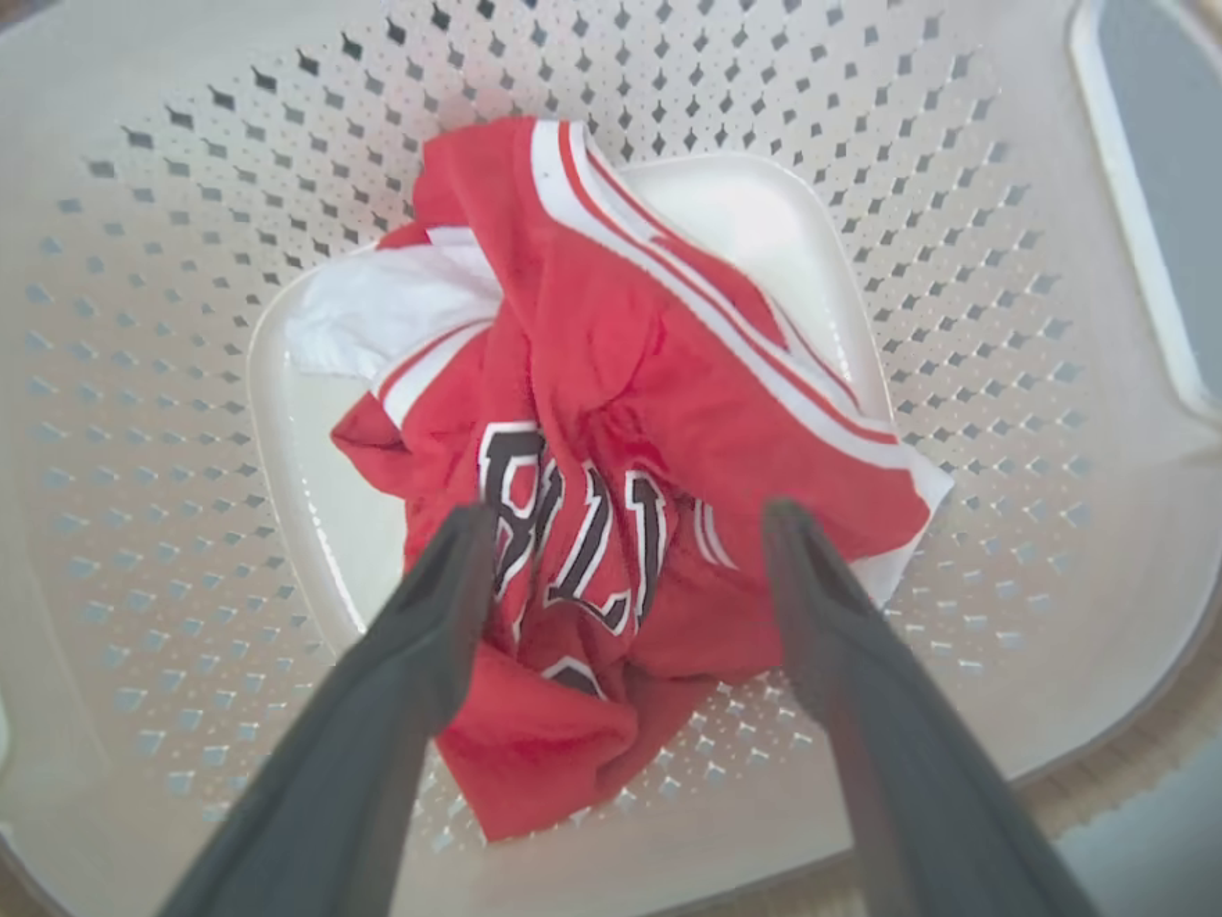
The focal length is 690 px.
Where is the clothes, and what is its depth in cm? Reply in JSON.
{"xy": [617, 347], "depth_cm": 17.1}
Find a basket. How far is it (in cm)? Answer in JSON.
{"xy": [1007, 347], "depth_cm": 20.2}
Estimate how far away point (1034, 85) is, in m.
0.17
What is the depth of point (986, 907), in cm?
5.2
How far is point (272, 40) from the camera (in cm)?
17.4
